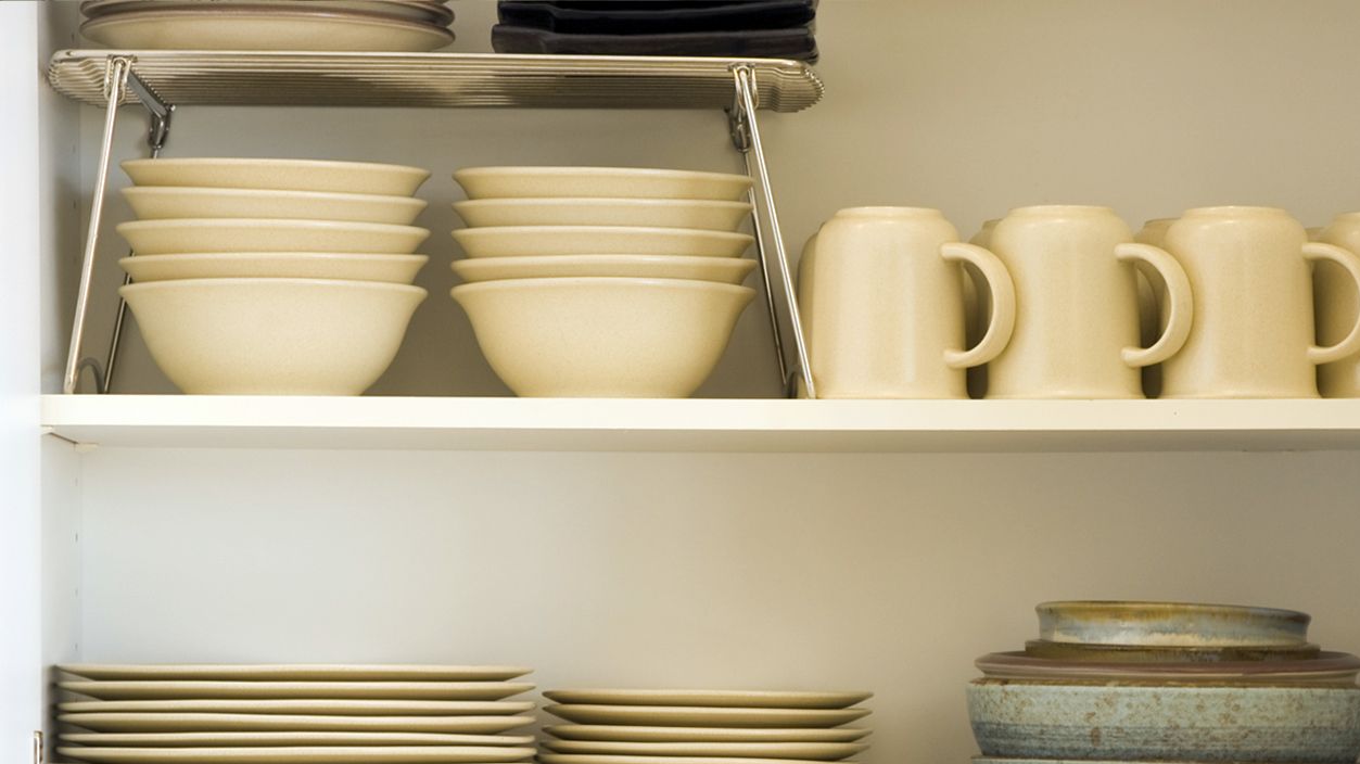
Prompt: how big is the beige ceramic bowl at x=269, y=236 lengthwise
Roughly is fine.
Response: About 0.2 meters

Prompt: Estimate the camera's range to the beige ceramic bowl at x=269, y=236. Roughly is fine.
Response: About 1.6 meters

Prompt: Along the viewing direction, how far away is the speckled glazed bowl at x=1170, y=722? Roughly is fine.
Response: About 1.5 meters

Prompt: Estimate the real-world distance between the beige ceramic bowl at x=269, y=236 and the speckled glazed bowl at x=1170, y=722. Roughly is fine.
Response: About 0.6 meters

